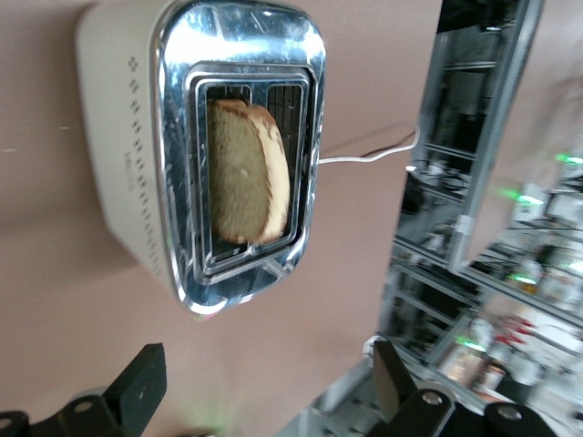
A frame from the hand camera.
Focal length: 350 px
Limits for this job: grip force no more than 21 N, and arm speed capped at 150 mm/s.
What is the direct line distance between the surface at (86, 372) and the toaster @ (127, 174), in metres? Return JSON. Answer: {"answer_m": 0.314}
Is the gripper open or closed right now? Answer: It's open.
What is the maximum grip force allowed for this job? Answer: The maximum grip force allowed is 21 N.
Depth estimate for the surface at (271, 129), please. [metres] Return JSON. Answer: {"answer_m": 0.232}
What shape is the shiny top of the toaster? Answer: It is a rectangle with rounded corners.
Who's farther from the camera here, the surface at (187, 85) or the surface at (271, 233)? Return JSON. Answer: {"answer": "surface at (271, 233)"}
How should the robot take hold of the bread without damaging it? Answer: Grip it gently by its exposed edge and pull it straight out, so it doesn't get crushed or torn.
